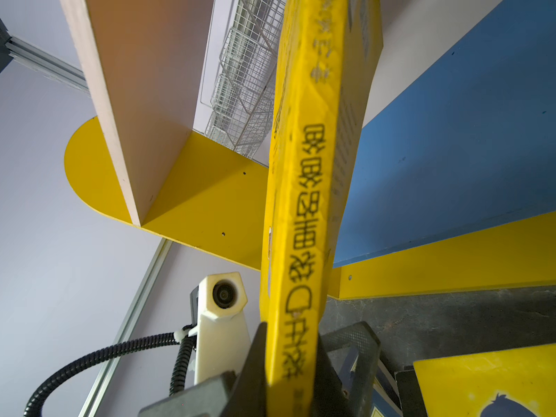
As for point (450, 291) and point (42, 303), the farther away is point (42, 303).
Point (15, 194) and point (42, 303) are 262mm apart.
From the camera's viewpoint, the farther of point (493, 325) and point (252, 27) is point (252, 27).
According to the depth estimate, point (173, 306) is 654mm from the camera.
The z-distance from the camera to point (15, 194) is 598mm.
